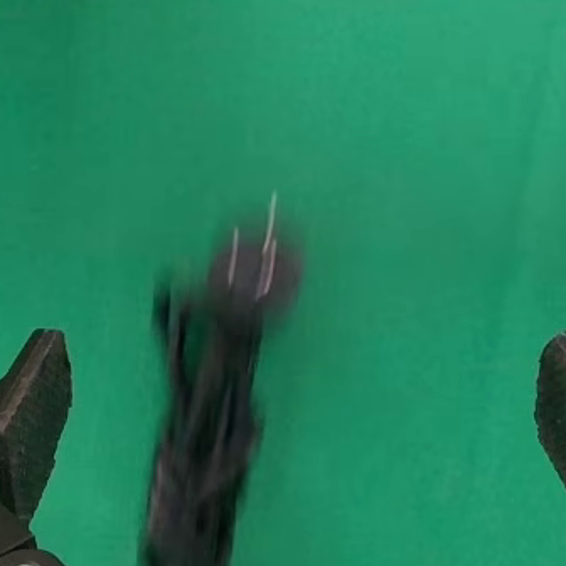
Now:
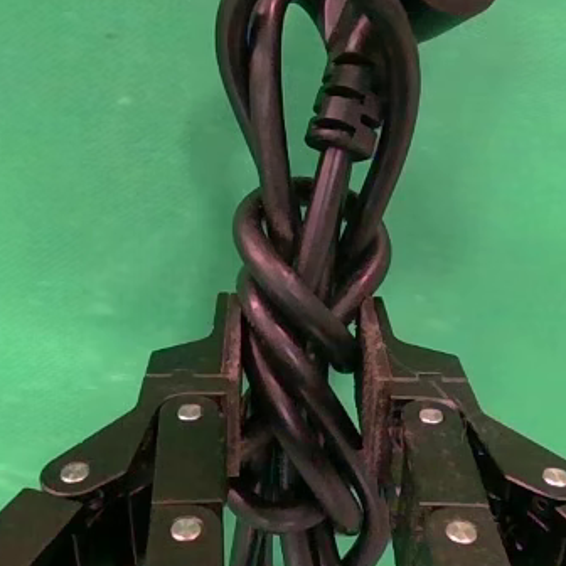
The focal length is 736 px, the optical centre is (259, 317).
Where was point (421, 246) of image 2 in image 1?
[294, 451]
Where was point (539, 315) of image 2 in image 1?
[376, 495]
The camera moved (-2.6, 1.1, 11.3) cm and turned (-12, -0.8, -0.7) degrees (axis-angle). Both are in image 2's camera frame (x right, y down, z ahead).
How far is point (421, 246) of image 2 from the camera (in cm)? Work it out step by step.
Match in image 1: (294, 451)
Lens distortion: small
Corrected for the turn = (294, 451) rotated by (12, 0.8, 0.7) degrees = (303, 296)
Shift in x = 303 - 421 = -118 px
Pixels from centre = 303 - 259 = 44 px
Depth = (focal length * move right - pixels from centre * move ahead) / shift = (736 * (-2.6) - 44 * 11.3) / (-118) = (-1913.6 - 497.2) / (-118) = -2410.8 / (-118) = 20.4 cm
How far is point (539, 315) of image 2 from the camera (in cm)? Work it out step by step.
Match in image 1: (376, 495)
Lens distortion: small
Corrected for the turn = (376, 495) rotated by (12, 0.8, 0.7) degrees = (382, 339)
Shift in x = 382 - 539 = -157 px
Pixels from centre = 382 - 259 = 123 px
Depth = (focal length * move right - pixels from centre * move ahead) / shift = (736 * (-2.6) - 123 * 11.3) / (-157) = (-1913.6 - 1389.9) / (-157) = -3303.5 / (-157) = 21.0 cm
